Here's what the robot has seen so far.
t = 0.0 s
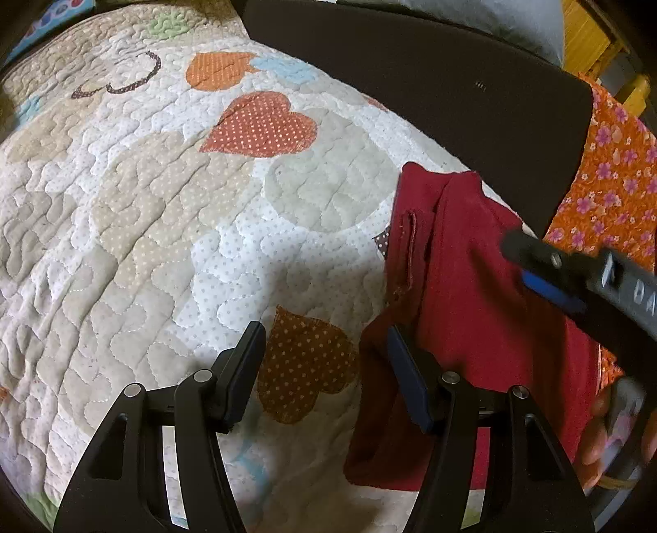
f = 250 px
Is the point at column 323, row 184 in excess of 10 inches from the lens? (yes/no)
No

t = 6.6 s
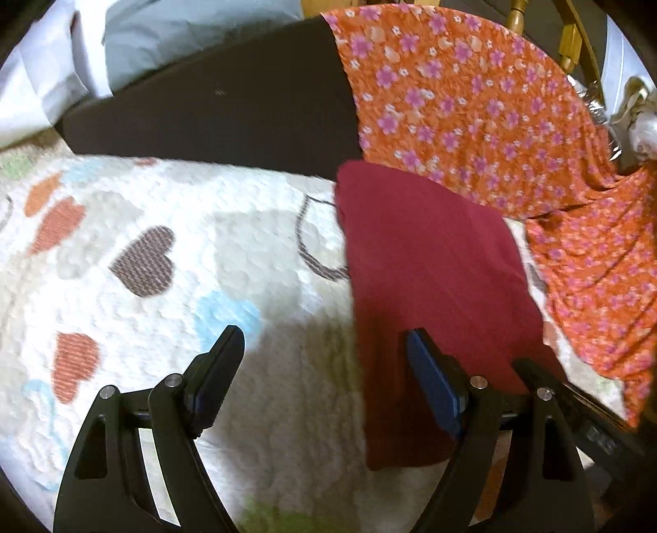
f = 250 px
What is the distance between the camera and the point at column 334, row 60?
Roughly 10.1 inches

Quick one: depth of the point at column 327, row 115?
Roughly 12.5 inches

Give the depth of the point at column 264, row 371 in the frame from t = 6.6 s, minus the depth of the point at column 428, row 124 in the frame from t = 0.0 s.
-5.3 inches

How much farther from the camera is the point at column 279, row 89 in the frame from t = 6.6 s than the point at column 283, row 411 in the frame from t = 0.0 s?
6.7 inches

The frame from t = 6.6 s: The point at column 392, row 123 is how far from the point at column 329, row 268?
Roughly 10.2 inches

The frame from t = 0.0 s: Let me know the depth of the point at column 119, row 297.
Roughly 4.0 inches

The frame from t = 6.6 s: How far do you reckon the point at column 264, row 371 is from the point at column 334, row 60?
Roughly 14.5 inches

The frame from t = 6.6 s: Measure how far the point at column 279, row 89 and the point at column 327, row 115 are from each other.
Roughly 3.2 inches

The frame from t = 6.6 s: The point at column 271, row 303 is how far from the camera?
Roughly 7.5 inches

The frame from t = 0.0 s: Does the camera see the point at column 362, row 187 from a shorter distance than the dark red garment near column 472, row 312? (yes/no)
No

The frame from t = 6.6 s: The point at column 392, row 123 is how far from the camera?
Roughly 12.9 inches

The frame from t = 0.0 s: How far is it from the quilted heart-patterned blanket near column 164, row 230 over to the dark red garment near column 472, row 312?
Roughly 7.2 inches

